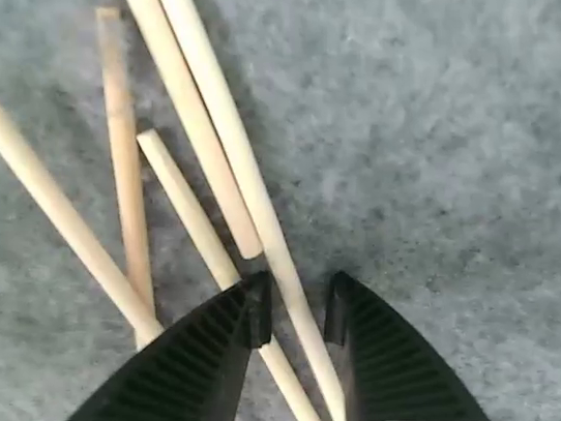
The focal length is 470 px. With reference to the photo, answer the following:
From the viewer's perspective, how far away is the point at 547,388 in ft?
0.421

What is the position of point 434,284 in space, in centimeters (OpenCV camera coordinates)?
(3.9, 1.9, 11.8)

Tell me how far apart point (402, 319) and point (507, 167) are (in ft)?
0.136

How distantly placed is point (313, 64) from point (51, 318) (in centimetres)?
10.0

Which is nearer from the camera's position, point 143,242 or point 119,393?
point 119,393

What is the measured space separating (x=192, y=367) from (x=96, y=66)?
0.066 metres

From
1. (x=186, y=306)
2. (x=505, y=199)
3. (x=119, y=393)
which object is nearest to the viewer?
(x=119, y=393)

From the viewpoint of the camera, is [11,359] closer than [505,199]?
No

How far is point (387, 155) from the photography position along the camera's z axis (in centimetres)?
10.4

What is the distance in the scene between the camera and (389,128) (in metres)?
0.102

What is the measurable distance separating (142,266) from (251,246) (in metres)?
0.030

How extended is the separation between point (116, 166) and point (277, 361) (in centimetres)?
6.5

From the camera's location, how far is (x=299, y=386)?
0.130 m

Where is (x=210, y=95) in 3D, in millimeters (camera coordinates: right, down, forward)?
(-14, -24, 97)

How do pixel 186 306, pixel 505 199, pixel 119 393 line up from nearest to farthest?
pixel 119 393
pixel 505 199
pixel 186 306

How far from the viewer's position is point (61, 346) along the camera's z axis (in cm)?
13.7

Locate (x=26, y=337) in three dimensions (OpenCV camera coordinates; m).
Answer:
(-0.073, 0.036, 0.137)

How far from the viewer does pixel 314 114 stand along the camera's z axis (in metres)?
0.102

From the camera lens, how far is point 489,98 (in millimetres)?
97

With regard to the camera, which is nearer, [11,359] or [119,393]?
[119,393]

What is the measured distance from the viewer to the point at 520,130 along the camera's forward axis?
99 millimetres

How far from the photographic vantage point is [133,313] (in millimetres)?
118

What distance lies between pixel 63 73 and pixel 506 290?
116 millimetres
